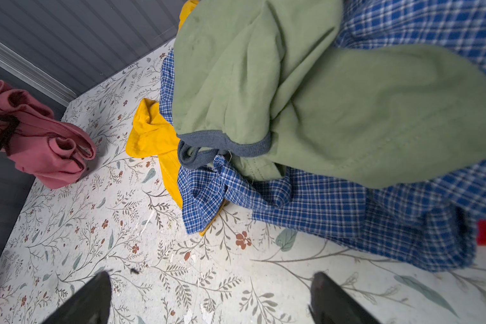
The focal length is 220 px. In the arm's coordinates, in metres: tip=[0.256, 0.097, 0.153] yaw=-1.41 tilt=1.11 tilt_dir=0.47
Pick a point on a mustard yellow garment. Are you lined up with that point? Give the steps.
Mustard yellow garment: at (152, 137)
Spot straight below the gripper: (292, 292)
Error right in the image ≈ -0.197 m
Error up in the image ≈ 0.235 m
Image right, in the arm's axes = (cos(yaw), sin(yaw)) = (cos(-1.41), sin(-1.41)) = (0.160, -0.987)
Image up, in the arm's axes = (-sin(yaw), cos(yaw)) = (0.987, 0.160)
Move = error right · image right + error up · image up = -0.197 · (0.160, -0.987) + 0.235 · (0.987, 0.160) = (0.200, 0.232) m
Goal = tip + move = (0.256, 0.097) + (0.200, 0.232) = (0.456, 0.329) m
Distance to move = √(0.200² + 0.232²) = 0.306 m
Lined up (within 0.02 m)? 0.306 ≥ 0.02, so no
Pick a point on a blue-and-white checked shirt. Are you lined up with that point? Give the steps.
Blue-and-white checked shirt: at (347, 213)
Spot straight below the gripper: (292, 292)
Error right in the image ≈ 0.062 m
Error up in the image ≈ 0.044 m
Image right, in the arm's axes = (cos(yaw), sin(yaw)) = (cos(-1.41), sin(-1.41)) = (0.160, -0.987)
Image up, in the arm's axes = (-sin(yaw), cos(yaw)) = (0.987, 0.160)
Move = error right · image right + error up · image up = 0.062 · (0.160, -0.987) + 0.044 · (0.987, 0.160) = (0.053, -0.054) m
Goal = tip + move = (0.256, 0.097) + (0.053, -0.054) = (0.309, 0.043) m
Distance to move = √(0.053² + (-0.054)²) = 0.076 m
Lined up (within 0.02 m)? 0.076 ≥ 0.02, so no
